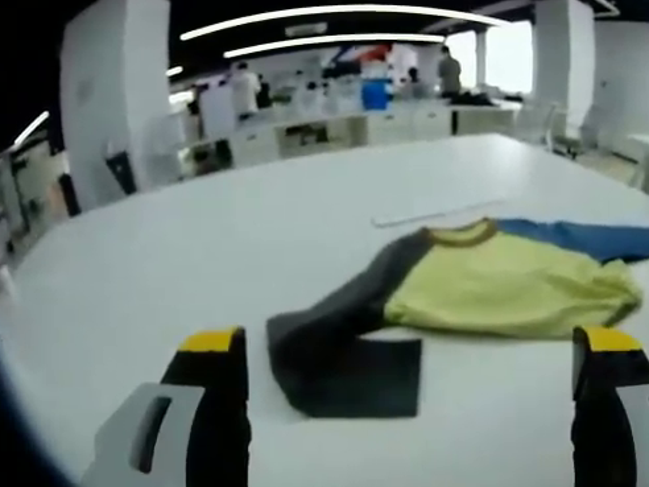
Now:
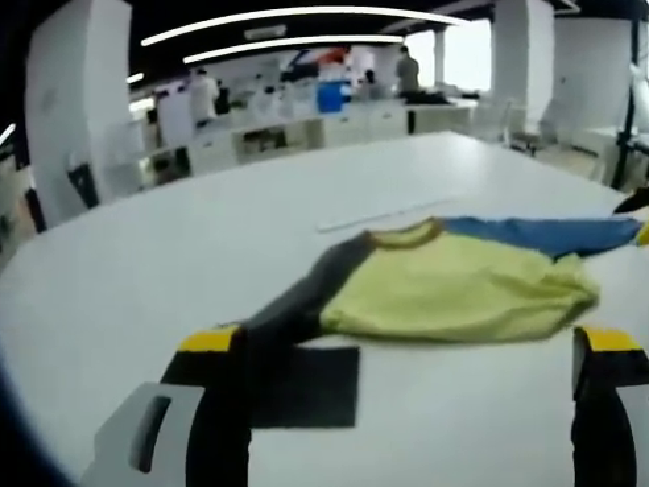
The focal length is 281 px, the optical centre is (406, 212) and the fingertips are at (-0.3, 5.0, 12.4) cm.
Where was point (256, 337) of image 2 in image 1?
[319, 328]
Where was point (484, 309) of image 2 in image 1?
[540, 307]
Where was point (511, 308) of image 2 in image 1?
[564, 307]
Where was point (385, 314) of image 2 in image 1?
[448, 309]
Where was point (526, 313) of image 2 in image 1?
[577, 312]
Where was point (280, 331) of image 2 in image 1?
[341, 324]
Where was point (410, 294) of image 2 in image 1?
[471, 290]
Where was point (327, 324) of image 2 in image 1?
[391, 316]
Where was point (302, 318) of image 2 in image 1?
[367, 310]
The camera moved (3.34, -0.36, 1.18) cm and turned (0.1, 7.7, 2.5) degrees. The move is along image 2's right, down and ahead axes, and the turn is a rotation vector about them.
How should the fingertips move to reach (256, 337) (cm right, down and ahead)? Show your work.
Same point in image 1: (319, 328)
Lens distortion: too large to triangulate
Depth by eye ≈ 22.2 cm
Right of the camera ≈ -14.4 cm
Down from the camera ≈ 12.0 cm
Offset = (right, down, depth) - fingertips = (-14.4, 12.0, 22.2) - (-0.3, 5.0, 12.4) = (-14.1, 7.0, 9.8) cm
Between the fingers? no
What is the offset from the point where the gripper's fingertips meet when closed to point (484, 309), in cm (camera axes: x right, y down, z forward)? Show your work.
Same point in image 1: (540, 307)
Lens distortion: too large to triangulate
Depth by eye ≈ 29.4 cm
Right of the camera ≈ 8.8 cm
Down from the camera ≈ 10.9 cm
Offset = (right, down, depth) - fingertips = (8.8, 10.9, 29.4) - (-0.3, 5.0, 12.4) = (9.1, 5.9, 17.0) cm
Between the fingers? no
